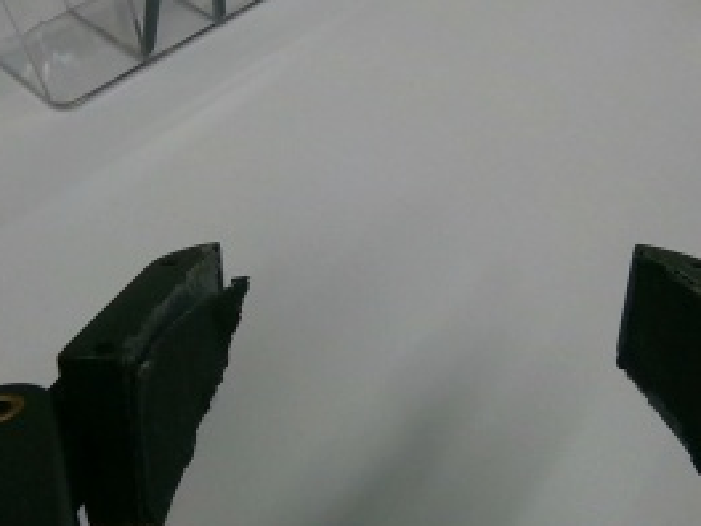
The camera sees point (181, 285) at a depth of 8.4 centimeters.
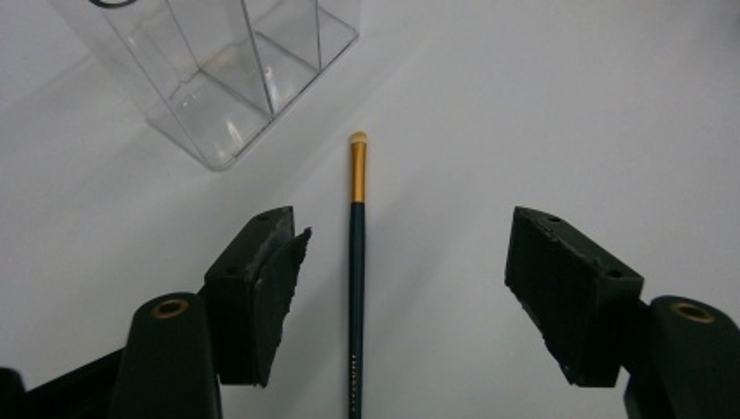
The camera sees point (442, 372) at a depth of 17.1 centimeters.
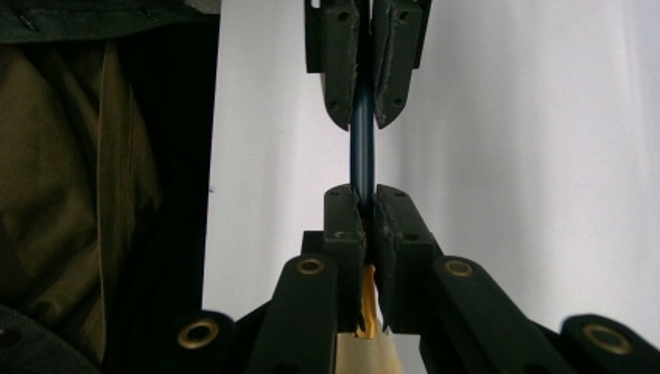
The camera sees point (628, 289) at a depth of 20.7 centimeters.
